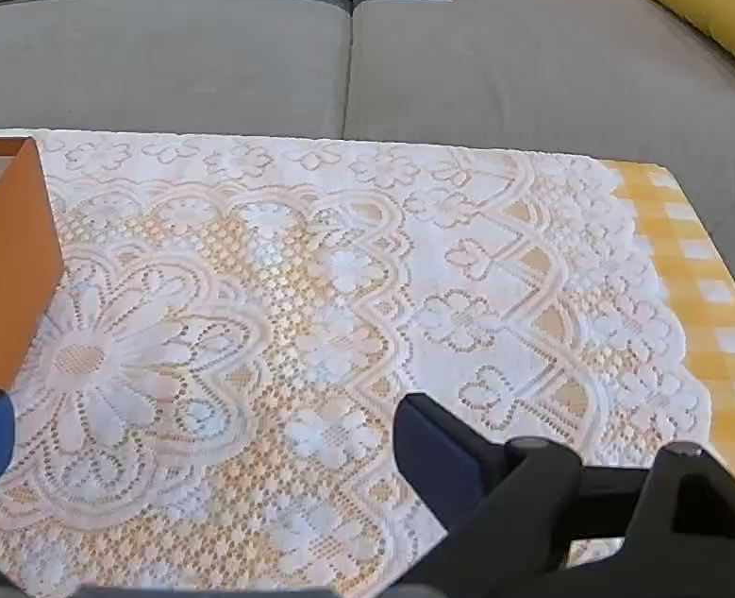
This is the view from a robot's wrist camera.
Q1. The point at (305, 214) and the point at (279, 59): which one is nearer to the camera?
A1. Looks like the point at (305, 214).

Q2. How far back from the lens is the point at (520, 160)? A rough figure will do.
A2. It's 666 mm away.

Q3. Report the depth difference of the point at (625, 244) with respect to the point at (177, 516). A rough figure will do.
A3. About 210 mm.

Q4. What's the depth to the point at (560, 170)? A rough figure will do.
A4. Roughly 653 mm.

